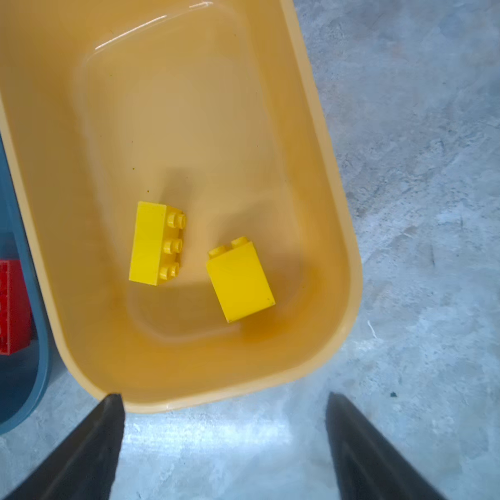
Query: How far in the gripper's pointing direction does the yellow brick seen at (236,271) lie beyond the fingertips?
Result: 85 mm
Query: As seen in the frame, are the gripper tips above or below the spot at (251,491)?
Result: above
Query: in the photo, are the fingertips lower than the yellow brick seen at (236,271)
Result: yes
